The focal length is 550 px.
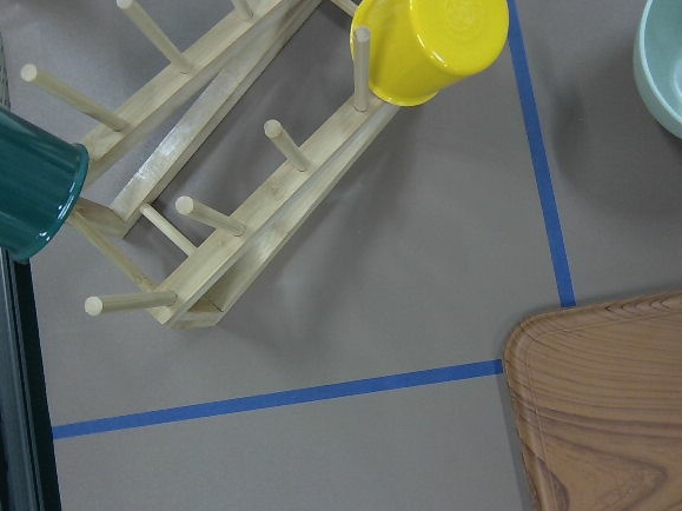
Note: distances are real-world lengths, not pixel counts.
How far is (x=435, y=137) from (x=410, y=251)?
0.086m

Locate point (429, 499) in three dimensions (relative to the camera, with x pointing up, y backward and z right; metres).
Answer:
(-0.171, -0.380, 0.062)

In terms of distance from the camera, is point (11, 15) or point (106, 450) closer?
point (106, 450)

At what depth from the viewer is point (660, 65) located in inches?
14.51

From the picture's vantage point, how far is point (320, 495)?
0.390 meters

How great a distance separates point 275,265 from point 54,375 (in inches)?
7.65

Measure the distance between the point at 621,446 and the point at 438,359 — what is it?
0.130 metres

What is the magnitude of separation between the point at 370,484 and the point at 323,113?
0.900 feet

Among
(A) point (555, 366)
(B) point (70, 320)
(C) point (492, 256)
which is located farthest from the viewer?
(B) point (70, 320)

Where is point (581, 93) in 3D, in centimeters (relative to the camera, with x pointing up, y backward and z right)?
(11.6, -39.4, 17.2)

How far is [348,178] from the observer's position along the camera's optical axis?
409 millimetres

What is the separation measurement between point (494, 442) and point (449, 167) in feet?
0.646

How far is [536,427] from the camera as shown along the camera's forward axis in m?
0.365

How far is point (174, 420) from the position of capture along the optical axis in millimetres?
409

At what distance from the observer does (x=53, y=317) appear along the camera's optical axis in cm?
42.9

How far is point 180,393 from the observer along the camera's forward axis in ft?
1.347

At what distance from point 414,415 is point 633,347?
153 mm

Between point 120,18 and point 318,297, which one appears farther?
point 120,18

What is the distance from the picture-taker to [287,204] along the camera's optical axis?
0.343 m

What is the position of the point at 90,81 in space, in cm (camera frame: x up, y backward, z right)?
(13.9, -44.3, -20.1)

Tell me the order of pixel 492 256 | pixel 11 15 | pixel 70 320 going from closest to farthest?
pixel 492 256, pixel 70 320, pixel 11 15

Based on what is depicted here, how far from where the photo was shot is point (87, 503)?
1.354 feet

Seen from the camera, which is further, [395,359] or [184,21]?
[184,21]
